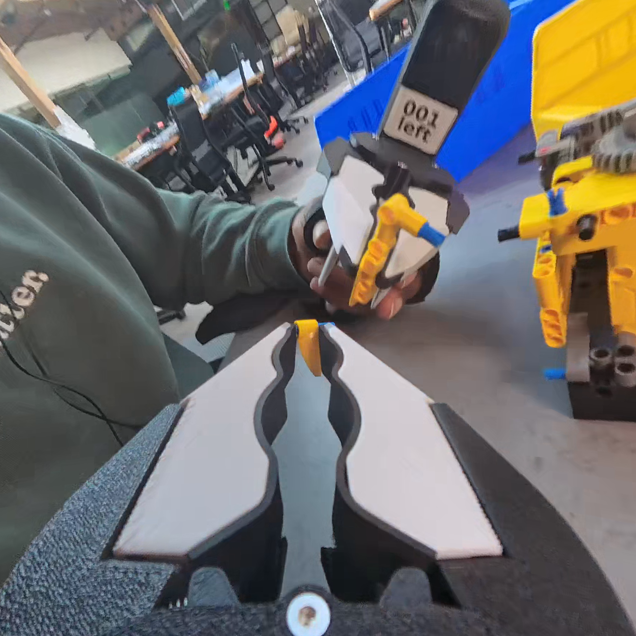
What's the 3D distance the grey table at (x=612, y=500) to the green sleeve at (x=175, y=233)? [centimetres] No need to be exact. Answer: Approximately 43 cm.
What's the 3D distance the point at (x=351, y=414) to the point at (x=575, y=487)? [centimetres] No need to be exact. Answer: Approximately 12 cm.
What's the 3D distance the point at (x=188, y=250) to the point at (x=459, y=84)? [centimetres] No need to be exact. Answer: Approximately 30 cm.
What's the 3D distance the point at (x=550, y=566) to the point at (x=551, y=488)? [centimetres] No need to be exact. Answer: Approximately 13 cm.
